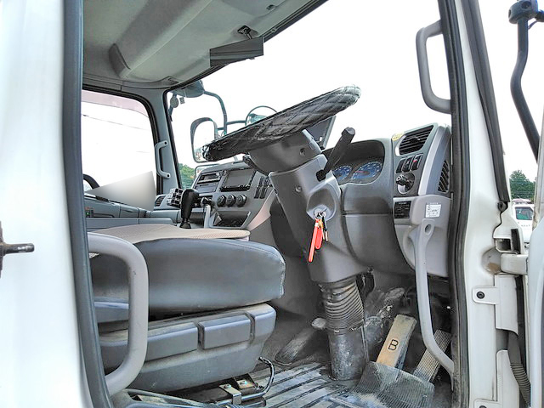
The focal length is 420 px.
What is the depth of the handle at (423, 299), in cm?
104.0
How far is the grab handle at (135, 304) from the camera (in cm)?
60.5
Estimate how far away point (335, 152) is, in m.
1.071
